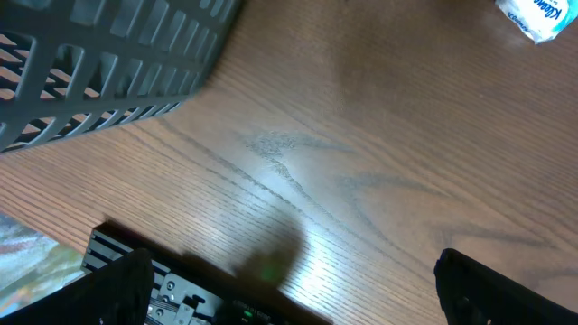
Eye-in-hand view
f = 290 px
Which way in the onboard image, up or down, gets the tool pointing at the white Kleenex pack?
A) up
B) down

A

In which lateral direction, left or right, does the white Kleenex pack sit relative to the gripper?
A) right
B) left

A

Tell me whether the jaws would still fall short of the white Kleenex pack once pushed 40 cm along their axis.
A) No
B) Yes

A

